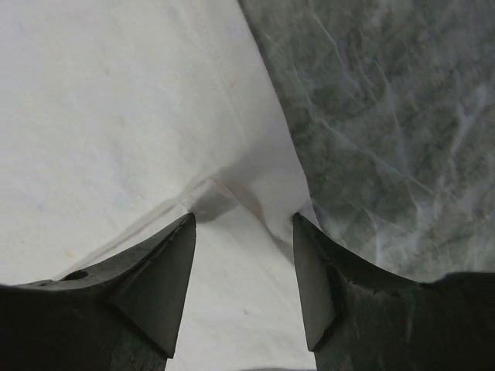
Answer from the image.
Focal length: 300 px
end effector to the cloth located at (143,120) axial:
3.1 centimetres.
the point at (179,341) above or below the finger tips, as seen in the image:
Below.
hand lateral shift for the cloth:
Left 4.6 centimetres.
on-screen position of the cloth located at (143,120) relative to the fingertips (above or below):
Above.
